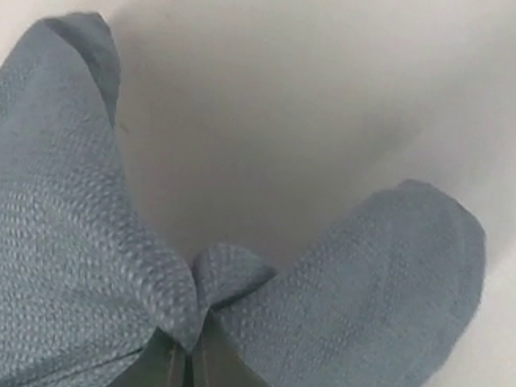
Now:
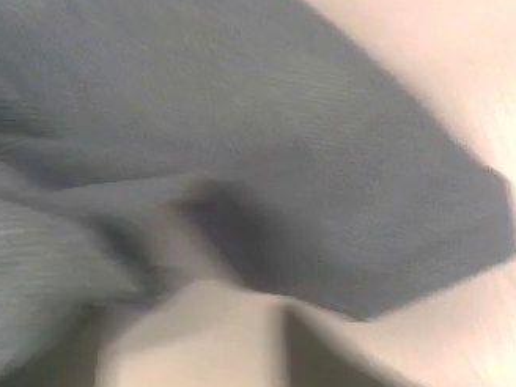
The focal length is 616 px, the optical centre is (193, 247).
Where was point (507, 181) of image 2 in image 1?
[507, 288]
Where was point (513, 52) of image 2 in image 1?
[476, 190]
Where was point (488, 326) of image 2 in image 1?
out of view
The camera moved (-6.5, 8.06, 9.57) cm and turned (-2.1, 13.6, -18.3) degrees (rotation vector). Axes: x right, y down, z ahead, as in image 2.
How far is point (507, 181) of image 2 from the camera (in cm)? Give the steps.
In image 1: (507, 288)
Lens distortion: small
Corrected for the turn = (507, 288) rotated by (2.1, -13.6, 18.3) degrees = (319, 330)
Parallax in x = 319 − 507 = -188 px
Pixels from centre = 319 − 193 = 126 px
Depth = (focal length × move right − pixels from centre × move ahead) ÷ parallax = (616 × (-6.5) − 126 × 9.57) ÷ (-188) = (-4004 − 1205.82) ÷ (-188) = -5209.82 ÷ (-188) = 27.7 cm
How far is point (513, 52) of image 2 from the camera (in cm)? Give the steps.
In image 1: (476, 190)
Lens distortion: small
Corrected for the turn = (476, 190) rotated by (2.1, -13.6, 18.3) degrees = (323, 236)
Parallax in x = 323 − 513 = -190 px
Pixels from centre = 323 − 193 = 130 px
Depth = (focal length × move right − pixels from centre × move ahead) ÷ parallax = (616 × (-6.5) − 130 × 9.57) ÷ (-190) = (-4004 − 1244.1) ÷ (-190) = -5248.1 ÷ (-190) = 27.6 cm
